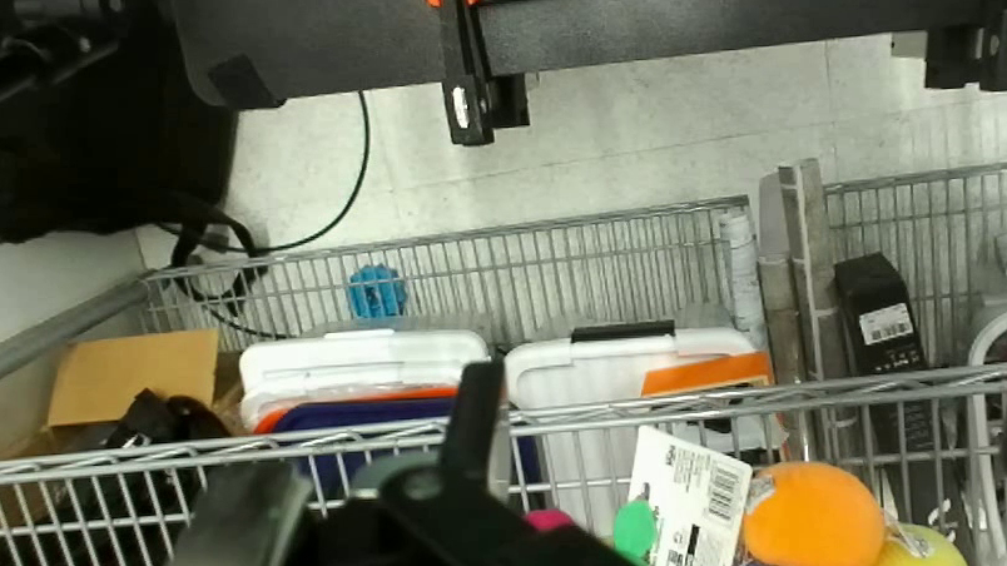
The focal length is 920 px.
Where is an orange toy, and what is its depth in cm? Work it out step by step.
Location: (813, 521)
Edge pixels: (749, 504), (884, 537)
Size in pixels = sqrt((884 - 749)^2 + (537 - 504)^2) = 139 px
True size: about 7.9 cm
Distance from the camera = focal length * true size / size in pixels = 920 * 7.9 / 139 = 52.3 cm
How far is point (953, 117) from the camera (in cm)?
121.4
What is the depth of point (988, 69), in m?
0.427
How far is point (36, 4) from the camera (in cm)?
43.3
